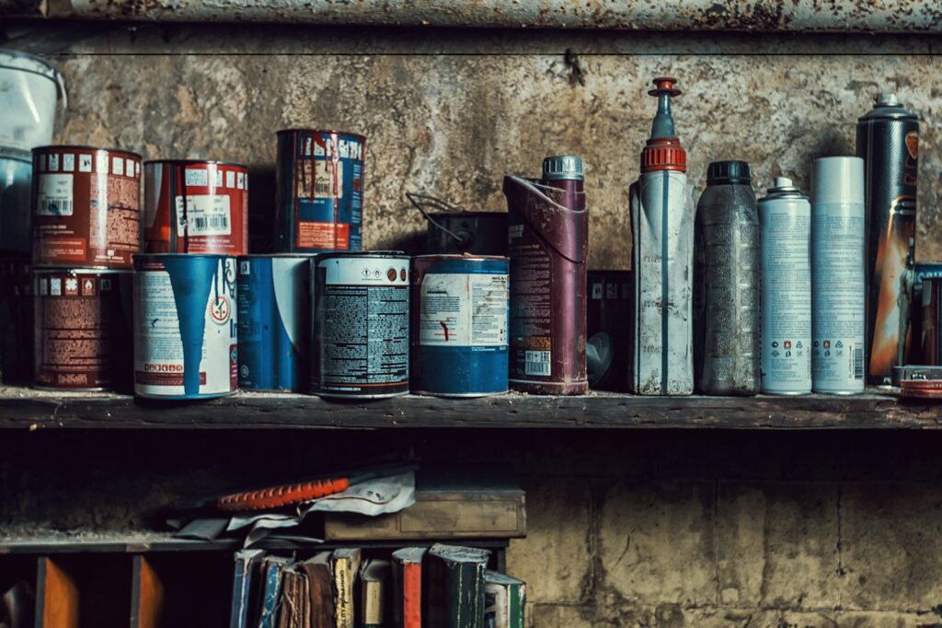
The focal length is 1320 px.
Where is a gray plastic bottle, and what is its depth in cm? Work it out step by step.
Position in the image: (728, 284)
Edge pixels: (728, 161), (728, 393)
Apparent size = 393 − 161 = 232 px
Actual size ≈ 21.5 cm
Depth = focal length × actual size / apparent size = 1320 × 21.5 / 232 = 122.3 cm
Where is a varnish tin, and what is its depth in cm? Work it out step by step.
Position in the image: (360, 324)
Edge pixels: (358, 398), (361, 252)
Apparent size = √((361 − 358)² + (398 − 252)²) = 146 px
Actual size ≈ 13.2 cm
Depth = focal length × actual size / apparent size = 1320 × 13.2 / 146 = 119.3 cm
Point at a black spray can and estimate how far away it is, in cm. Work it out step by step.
Position in the image: (889, 224)
Edge pixels: (886, 382), (891, 93)
Apparent size = √((891 − 886)² + (382 − 93)²) = 289 px
Actual size ≈ 28.3 cm
Depth = focal length × actual size / apparent size = 1320 × 28.3 / 289 = 129.3 cm
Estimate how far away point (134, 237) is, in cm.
126.9
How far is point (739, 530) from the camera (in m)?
1.43
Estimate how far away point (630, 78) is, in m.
1.42
